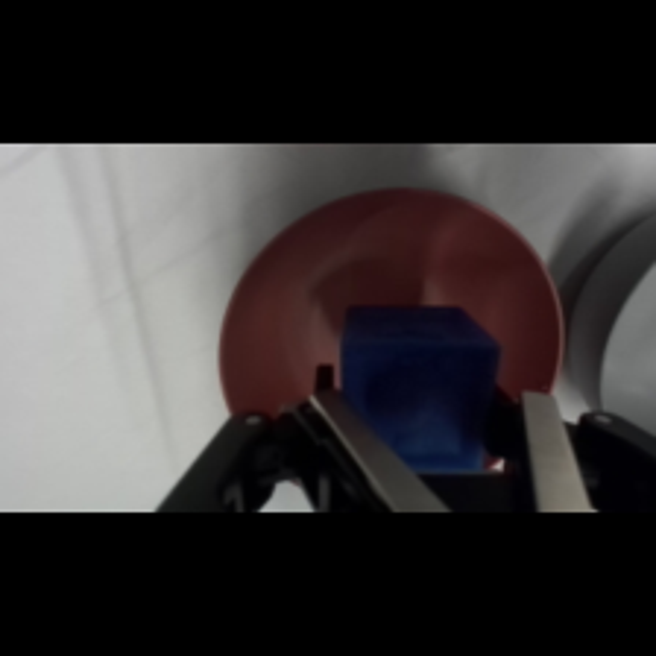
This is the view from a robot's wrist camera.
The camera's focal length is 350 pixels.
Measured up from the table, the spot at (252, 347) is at 3.7 cm.
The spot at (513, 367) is 3.9 cm above the table.
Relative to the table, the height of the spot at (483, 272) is 2.7 cm.
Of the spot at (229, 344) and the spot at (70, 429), the spot at (70, 429) is lower.
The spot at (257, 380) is 3.8 cm above the table.
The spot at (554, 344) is 5.8 cm above the table.
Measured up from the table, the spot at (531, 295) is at 4.9 cm.
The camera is 22.2 cm above the table.
